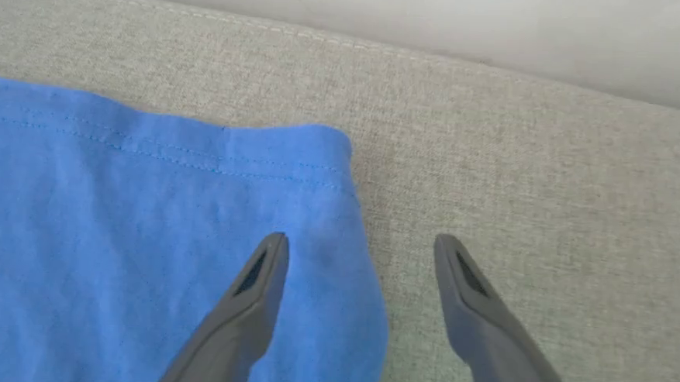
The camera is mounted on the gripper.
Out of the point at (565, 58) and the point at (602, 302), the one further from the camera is the point at (565, 58).
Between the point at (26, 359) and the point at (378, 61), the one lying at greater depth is the point at (378, 61).
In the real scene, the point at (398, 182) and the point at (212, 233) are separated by 8.0 centimeters, point to point.
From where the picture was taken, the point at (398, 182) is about 16.1 centimeters away.
